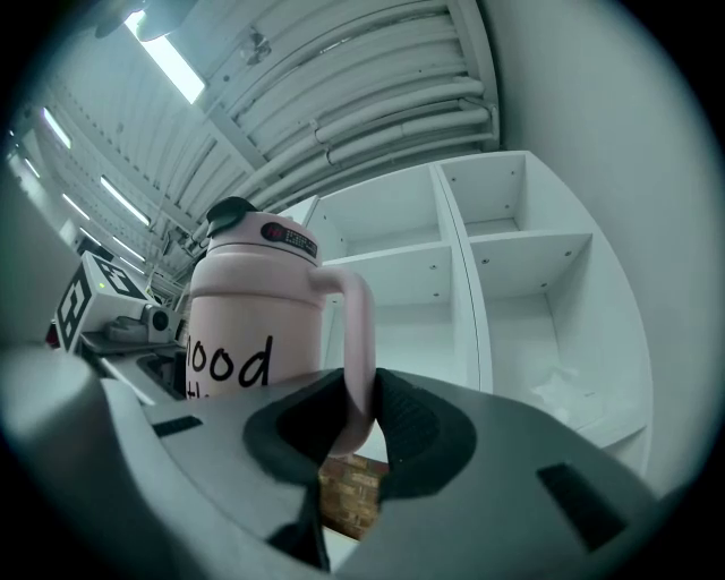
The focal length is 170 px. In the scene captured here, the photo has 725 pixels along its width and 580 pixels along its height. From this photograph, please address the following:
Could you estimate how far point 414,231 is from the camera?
2.007ft

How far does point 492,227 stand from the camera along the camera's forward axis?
1.583 feet

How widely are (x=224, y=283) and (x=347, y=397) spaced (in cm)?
9.6

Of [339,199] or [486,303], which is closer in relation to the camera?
[486,303]

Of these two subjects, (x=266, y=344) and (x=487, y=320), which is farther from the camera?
(x=487, y=320)

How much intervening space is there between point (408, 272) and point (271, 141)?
1.694 meters

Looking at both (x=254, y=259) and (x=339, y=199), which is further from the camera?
(x=339, y=199)

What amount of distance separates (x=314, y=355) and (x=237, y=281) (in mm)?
65

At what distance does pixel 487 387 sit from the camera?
15.2 cm

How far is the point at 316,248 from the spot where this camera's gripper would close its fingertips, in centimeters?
8.5

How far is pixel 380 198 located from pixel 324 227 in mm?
215

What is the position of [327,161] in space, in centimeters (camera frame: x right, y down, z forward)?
(-20.9, -79.6, 92.7)

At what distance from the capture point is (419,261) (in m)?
0.308

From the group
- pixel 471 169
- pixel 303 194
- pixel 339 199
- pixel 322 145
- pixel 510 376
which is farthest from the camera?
pixel 303 194

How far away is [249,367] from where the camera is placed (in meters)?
0.079

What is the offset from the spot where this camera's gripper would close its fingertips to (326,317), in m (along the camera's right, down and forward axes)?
(-0.105, 0.046, 0.440)

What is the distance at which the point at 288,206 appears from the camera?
1.324 m

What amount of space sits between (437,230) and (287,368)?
0.627 meters

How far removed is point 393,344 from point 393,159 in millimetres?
1057

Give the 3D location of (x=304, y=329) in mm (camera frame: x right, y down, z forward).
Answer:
(-36, 26, 102)

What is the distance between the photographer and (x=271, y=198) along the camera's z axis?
1.256 meters

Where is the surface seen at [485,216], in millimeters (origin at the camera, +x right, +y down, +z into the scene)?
(429, -244, 490)

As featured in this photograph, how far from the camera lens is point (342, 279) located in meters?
0.101

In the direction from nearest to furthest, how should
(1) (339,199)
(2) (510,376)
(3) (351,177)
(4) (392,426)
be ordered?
1. (4) (392,426)
2. (2) (510,376)
3. (1) (339,199)
4. (3) (351,177)

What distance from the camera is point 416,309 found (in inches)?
18.64

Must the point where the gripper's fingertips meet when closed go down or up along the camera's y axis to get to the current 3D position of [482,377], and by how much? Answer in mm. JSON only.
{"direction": "down", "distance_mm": 51}

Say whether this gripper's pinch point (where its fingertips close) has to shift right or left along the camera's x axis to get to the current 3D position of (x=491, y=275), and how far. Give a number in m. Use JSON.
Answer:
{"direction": "right", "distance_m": 0.277}
